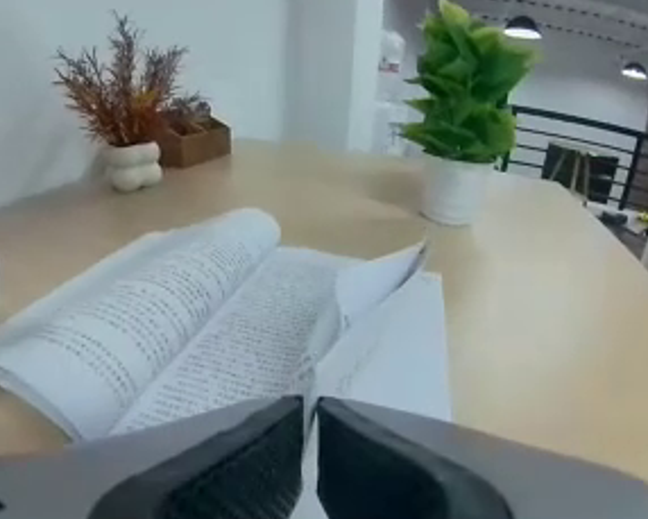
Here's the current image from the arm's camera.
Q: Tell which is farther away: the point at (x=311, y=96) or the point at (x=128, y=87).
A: I think the point at (x=311, y=96).
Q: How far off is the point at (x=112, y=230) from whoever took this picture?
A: 39.8 centimeters, roughly.
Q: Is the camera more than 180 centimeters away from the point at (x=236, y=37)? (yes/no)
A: no
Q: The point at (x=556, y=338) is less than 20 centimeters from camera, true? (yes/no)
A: no
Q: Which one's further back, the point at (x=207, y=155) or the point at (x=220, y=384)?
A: The point at (x=207, y=155) is further.
